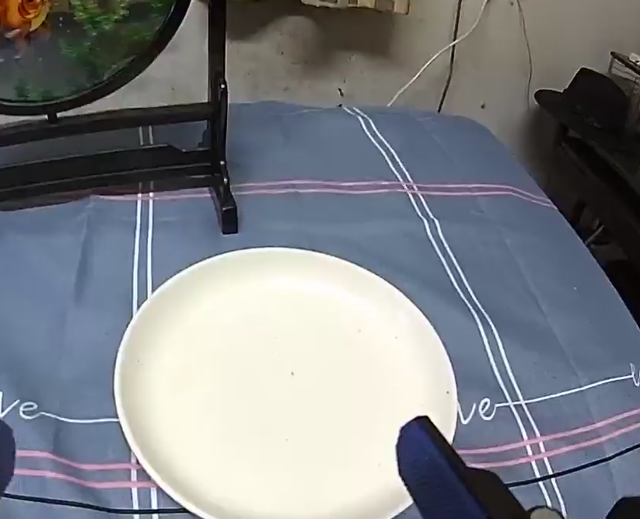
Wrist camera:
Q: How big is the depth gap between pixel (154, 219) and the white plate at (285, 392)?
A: 0.130 m
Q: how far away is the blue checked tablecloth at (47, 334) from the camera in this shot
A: 0.347 m
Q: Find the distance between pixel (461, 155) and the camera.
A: 0.642 m
